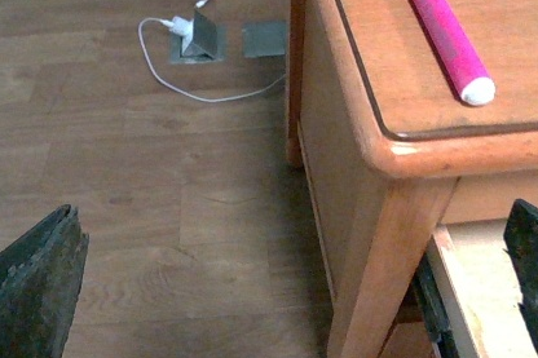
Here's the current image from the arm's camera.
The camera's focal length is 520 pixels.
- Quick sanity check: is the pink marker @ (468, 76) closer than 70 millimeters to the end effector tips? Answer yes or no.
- No.
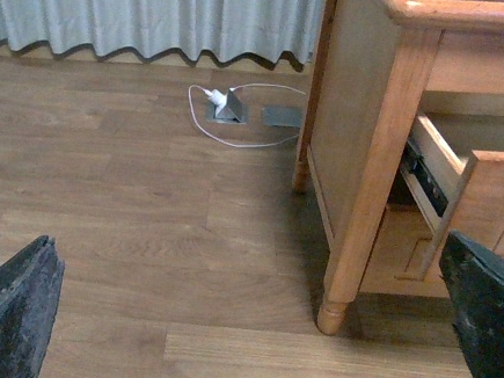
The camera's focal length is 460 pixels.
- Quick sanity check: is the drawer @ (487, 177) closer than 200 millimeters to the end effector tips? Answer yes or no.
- No.
